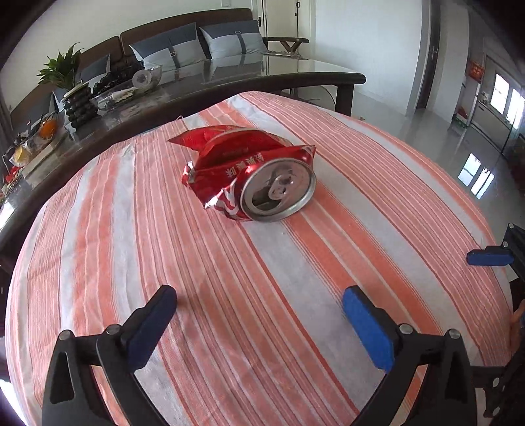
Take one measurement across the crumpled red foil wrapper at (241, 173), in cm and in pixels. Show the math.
Physical span ~ 6.4 cm
Opposite edges: (240, 221), (243, 127)
Span in the image = sqrt((243 - 240)**2 + (221 - 127)**2) = 94 px
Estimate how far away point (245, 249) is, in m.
0.132
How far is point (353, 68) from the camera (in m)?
1.603
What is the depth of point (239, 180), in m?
0.112
